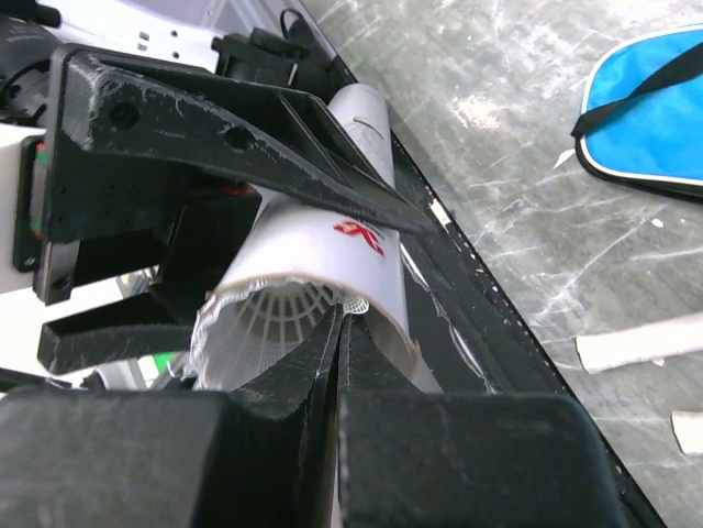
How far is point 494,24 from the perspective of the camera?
39.2 cm

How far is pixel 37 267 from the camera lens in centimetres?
14.9

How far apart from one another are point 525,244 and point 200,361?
0.33 metres

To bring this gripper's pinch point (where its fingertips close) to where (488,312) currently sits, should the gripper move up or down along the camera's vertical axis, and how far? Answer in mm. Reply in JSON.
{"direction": "down", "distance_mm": 31}

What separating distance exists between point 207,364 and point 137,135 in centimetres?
7.1

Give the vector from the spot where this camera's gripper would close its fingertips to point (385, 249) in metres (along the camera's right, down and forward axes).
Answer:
(0.014, -0.023, 0.003)

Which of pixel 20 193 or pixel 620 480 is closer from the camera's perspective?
pixel 20 193

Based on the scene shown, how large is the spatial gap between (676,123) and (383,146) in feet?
0.67

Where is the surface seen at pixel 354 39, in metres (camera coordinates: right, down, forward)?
(-0.007, -0.258, 0.497)

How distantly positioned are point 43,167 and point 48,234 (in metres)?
0.02

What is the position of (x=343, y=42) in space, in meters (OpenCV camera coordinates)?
(-0.020, -0.259, 0.508)

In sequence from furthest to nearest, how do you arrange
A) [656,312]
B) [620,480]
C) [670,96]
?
[620,480] > [656,312] > [670,96]

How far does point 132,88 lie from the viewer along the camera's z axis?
110 mm

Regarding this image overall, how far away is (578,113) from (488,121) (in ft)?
0.26

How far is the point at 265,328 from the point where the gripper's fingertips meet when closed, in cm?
3.4

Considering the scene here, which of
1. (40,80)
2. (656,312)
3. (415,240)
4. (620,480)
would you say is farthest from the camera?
(415,240)

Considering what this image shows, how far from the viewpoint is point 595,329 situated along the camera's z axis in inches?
14.22

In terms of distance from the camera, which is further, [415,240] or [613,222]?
[415,240]

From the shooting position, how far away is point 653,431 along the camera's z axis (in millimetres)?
341

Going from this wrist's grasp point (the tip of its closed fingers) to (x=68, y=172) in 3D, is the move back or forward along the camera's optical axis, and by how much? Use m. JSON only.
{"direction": "back", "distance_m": 0.024}

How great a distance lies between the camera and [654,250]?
0.33m

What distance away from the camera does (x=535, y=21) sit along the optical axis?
14.52 inches

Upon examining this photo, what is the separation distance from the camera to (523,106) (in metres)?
0.38

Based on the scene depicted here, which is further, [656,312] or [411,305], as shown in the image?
[411,305]

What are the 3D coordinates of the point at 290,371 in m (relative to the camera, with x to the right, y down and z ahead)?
(-0.014, 0.022, 0.089)

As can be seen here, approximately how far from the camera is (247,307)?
159 millimetres

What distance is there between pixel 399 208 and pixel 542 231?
0.26m
